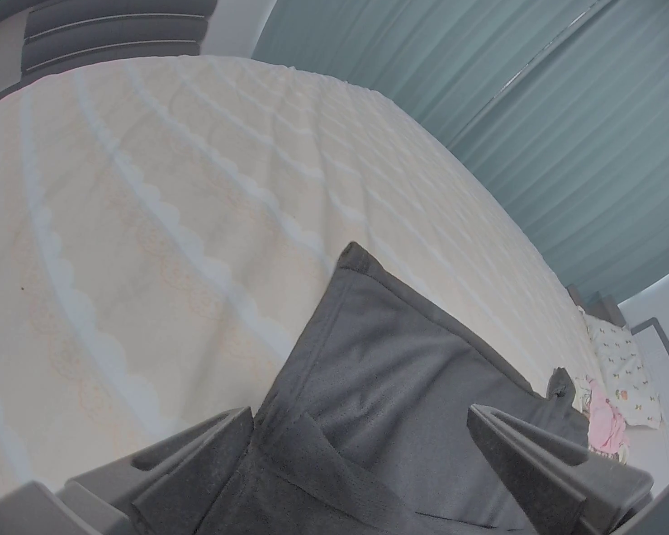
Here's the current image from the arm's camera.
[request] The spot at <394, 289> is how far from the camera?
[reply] 7.6 in
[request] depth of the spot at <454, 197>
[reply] 20.0 in
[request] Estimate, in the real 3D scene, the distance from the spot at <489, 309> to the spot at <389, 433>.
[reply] 10.0 in
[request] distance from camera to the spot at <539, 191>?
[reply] 41.6 in
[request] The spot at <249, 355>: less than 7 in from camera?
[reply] Yes
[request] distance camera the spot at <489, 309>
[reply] 11.3 in
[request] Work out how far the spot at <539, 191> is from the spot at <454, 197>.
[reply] 43.5 in
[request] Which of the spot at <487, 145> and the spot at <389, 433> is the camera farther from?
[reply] The spot at <487, 145>
